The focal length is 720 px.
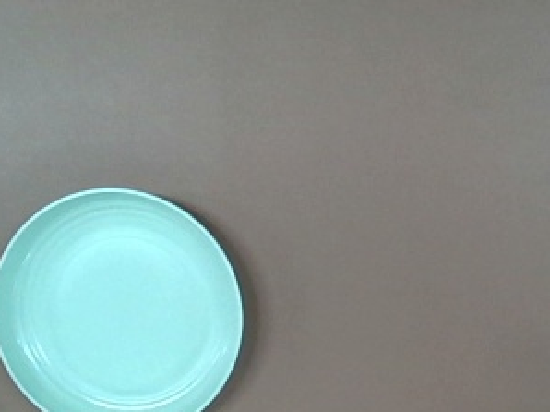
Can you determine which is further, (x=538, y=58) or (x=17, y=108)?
(x=17, y=108)

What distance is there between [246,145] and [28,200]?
7.14 inches

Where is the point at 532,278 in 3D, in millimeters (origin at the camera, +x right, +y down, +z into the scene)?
(204, 56, 545)

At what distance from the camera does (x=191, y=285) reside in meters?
0.576

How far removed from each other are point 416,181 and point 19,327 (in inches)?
13.27

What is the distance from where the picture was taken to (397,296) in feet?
1.837

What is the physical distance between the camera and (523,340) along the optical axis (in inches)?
21.55

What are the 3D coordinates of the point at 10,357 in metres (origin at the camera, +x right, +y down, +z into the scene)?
(-0.208, 0.121, 0.577)

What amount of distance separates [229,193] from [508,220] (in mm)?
220

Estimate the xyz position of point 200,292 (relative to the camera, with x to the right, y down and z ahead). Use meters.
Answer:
(-0.059, 0.070, 0.575)

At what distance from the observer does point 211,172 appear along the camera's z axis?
1.891ft

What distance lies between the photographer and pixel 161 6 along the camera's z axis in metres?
0.577

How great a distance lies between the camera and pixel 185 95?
577mm

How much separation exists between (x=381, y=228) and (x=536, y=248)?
0.123m

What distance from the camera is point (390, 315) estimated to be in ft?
1.841

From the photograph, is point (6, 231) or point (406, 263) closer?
point (406, 263)

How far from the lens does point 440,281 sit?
555mm

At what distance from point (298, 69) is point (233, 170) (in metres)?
0.093

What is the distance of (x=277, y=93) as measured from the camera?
1.863 feet

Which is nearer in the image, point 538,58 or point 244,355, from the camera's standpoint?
point 538,58

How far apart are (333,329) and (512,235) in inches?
6.31
